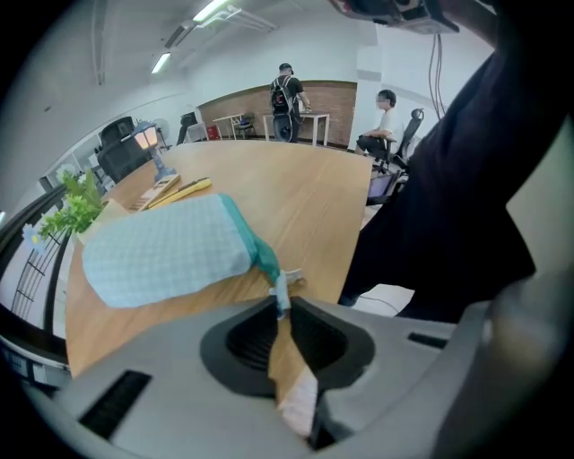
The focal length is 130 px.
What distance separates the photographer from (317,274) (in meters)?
0.130

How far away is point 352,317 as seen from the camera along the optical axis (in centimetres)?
6.4

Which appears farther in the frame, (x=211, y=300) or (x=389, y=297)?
(x=389, y=297)

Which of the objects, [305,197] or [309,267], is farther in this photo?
[305,197]

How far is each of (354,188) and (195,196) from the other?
0.301 meters

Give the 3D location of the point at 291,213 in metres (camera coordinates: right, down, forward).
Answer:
(0.008, -0.023, 0.188)

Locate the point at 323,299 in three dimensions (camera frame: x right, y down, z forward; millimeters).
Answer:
(35, 64, 113)

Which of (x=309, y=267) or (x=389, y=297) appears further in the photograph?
(x=389, y=297)

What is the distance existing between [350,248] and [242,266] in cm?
11.9

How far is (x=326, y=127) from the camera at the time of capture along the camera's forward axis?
2600mm

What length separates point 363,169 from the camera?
280 mm

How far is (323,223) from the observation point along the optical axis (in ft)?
0.570

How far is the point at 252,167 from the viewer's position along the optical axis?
0.299 metres

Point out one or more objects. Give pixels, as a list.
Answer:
- pouch (165,251)

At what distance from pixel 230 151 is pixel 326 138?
3.292m

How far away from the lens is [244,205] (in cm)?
20.3

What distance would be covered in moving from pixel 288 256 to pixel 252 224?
0.068 meters

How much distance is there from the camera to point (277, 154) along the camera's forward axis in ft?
1.137
